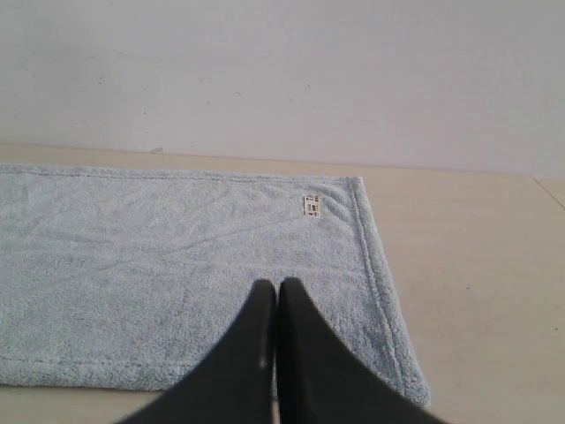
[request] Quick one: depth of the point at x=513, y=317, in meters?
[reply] around 0.402 m
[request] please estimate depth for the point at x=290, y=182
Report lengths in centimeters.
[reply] around 62.8 cm
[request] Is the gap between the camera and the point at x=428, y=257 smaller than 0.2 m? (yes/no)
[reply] no
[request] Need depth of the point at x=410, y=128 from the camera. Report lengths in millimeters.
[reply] around 660 mm
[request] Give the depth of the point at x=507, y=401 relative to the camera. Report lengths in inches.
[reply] around 12.7 in
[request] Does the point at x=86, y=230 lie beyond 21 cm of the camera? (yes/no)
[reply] yes
